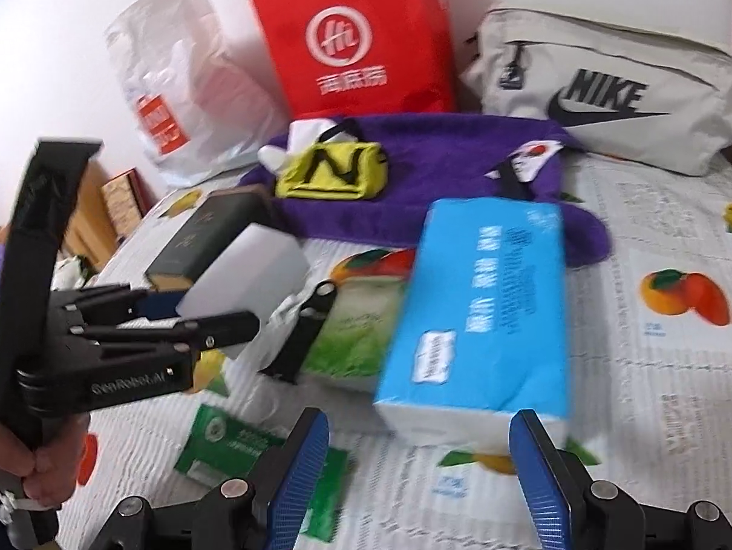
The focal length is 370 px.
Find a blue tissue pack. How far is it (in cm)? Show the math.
Position in the image: (480, 315)
Edge pixels: (401, 315), (569, 334)
Apparent span = √((569 − 401)² + (334 − 315)²) = 169 px
Real span ≈ 8.5 cm
Distance from the camera = focal length × real span / apparent span = 370 × 8.5 / 169 = 18.6 cm
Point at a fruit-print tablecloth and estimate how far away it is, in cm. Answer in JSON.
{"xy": [712, 392], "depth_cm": 18.2}
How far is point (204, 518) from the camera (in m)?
0.061
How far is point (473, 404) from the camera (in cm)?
15.3
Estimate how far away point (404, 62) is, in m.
0.373
